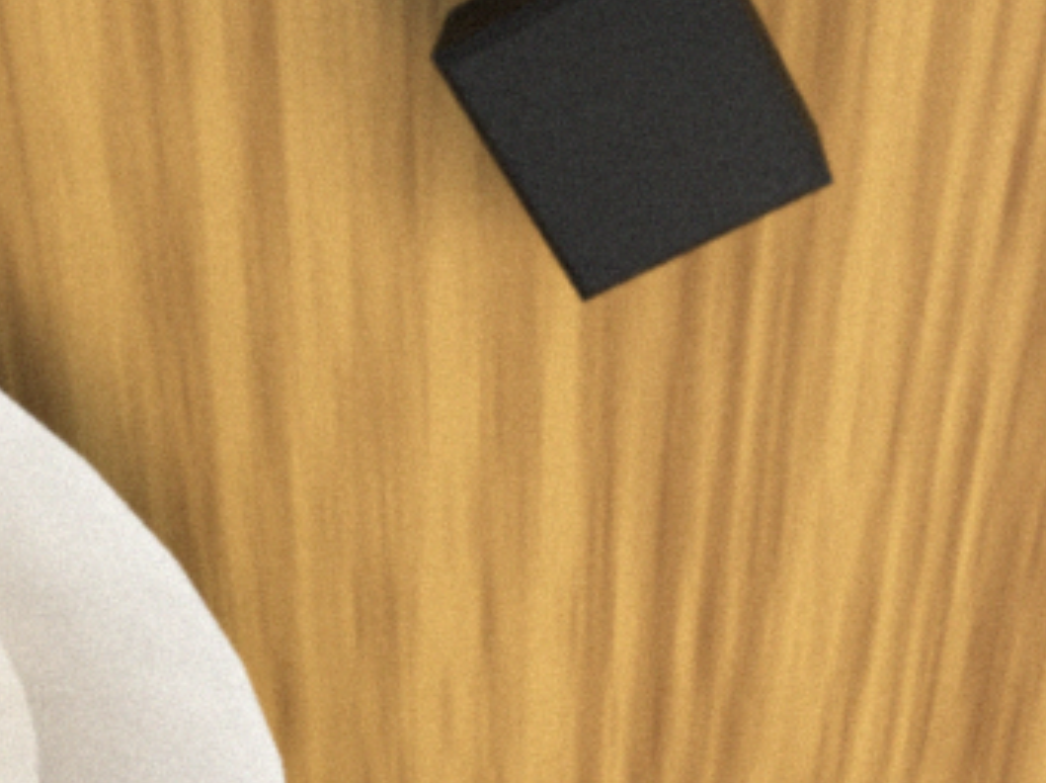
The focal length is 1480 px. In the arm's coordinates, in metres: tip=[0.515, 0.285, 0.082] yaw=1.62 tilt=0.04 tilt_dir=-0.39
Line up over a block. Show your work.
Block: at (632, 96)
Where the gripper would land: (625, 281)
Gap right in the picture ≈ 0.001 m
Gap up in the picture ≈ 0.020 m
Picture right, in the arm's axes = (cos(yaw), sin(yaw)) = (cos(1.62), sin(1.62)) = (-0.049, 0.999)
Picture up, in the arm's axes = (-sin(yaw), cos(yaw)) = (-0.999, -0.049)
Move = gap right × picture right + gap up × picture up = 0.001 × (-0.049, 0.999) + 0.020 × (-0.999, -0.049) = (-0.020, 0.000) m
New position = tip + move = (0.515, 0.285) + (-0.020, 0.000) = (0.495, 0.285) m
Distance to move = √((-0.020)² + 0.000²) = 0.02000 m
Lined up before the move (within 0.02 m)? 0.02000 ≥ 0.02, so no
